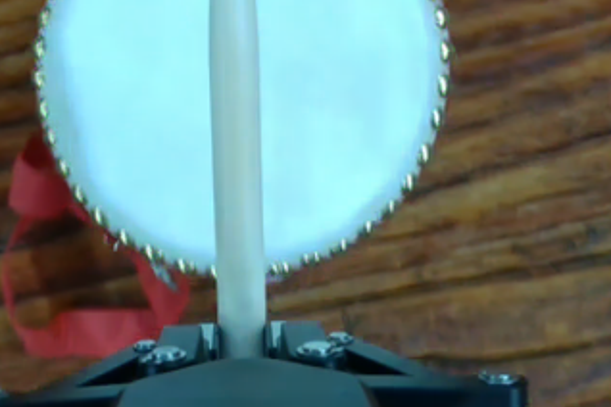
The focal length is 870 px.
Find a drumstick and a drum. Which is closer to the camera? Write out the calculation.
Drumstick: pixel (246, 200), depth ≈ 17.2 cm
Drum: pixel (352, 31), depth ≈ 33.7 cm
Compare the depths: 17.2 < 33.7
Closer: drumstick
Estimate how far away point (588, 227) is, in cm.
45.4
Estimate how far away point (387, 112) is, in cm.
33.8
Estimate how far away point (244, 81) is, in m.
0.17
